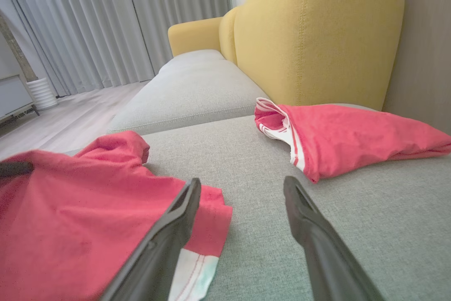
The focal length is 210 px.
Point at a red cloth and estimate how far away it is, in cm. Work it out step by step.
Location: (341, 138)
Opposite edges: (278, 139), (446, 154)
Size in pixels = sqrt((446 - 278)^2 + (154 - 139)^2) = 169 px
Physical size ≈ 21.3 cm
Depth = focal length * physical size / size in pixels = 210 * 21.3 / 169 = 26.5 cm
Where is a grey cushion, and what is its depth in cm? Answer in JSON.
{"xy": [200, 91], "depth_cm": 72.8}
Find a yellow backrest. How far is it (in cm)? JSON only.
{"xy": [315, 45], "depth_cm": 50.7}
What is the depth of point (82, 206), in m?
0.20
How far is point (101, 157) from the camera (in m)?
0.24
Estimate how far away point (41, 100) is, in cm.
268.9
